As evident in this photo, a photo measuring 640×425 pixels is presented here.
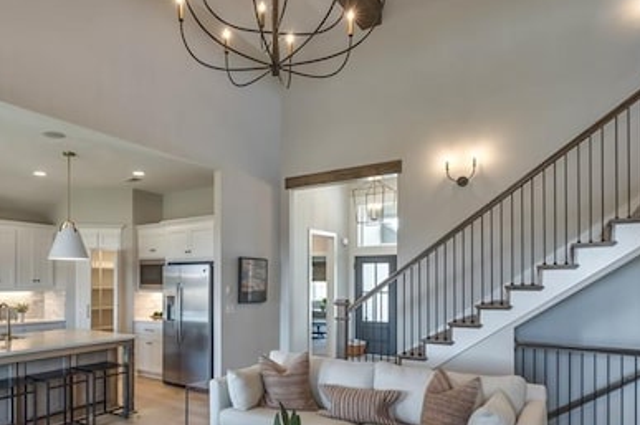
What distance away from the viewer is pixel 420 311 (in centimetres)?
562

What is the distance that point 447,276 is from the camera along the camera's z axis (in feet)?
18.1

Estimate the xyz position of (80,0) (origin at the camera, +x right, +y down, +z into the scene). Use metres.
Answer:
(-2.04, -1.78, 3.95)

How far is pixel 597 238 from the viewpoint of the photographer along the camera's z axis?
4.90 meters

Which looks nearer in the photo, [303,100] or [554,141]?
[554,141]

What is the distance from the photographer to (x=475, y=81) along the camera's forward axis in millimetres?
5626

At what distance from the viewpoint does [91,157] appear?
495 cm

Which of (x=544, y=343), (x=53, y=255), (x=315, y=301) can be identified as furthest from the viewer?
(x=315, y=301)

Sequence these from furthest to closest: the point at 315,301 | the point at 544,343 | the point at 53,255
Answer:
1. the point at 315,301
2. the point at 544,343
3. the point at 53,255

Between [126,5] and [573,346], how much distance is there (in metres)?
5.22

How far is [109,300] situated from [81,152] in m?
2.88

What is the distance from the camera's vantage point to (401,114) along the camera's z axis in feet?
19.5

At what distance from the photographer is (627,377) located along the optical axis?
4.95m

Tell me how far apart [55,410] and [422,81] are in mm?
5408

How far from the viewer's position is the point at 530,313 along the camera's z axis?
439 cm

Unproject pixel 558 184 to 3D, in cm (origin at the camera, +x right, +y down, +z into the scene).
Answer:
(233, -24, 519)

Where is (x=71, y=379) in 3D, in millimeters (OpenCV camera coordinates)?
(-2490, 1670, 4277)

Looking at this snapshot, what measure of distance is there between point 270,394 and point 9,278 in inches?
194

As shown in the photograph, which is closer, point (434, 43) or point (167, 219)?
point (434, 43)

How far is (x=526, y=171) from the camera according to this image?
5.29 meters

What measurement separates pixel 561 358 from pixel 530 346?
67cm

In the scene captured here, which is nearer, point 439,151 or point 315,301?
point 439,151

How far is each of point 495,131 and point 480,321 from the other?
6.90 ft
